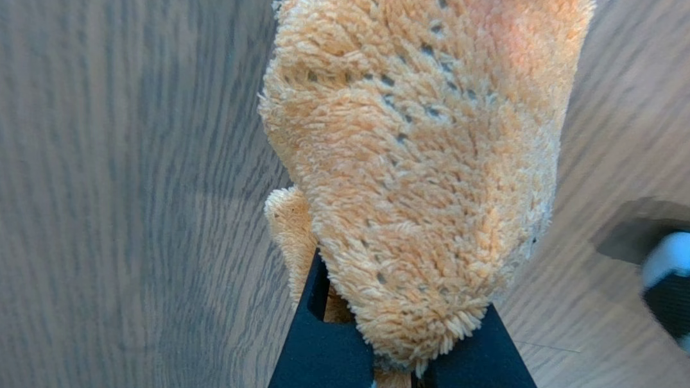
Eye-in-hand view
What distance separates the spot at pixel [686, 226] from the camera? roughly 18.4 centimetres
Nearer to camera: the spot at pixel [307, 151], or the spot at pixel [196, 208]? the spot at pixel [307, 151]
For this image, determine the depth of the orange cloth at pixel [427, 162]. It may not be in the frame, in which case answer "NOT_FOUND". roughly 7.4 centimetres
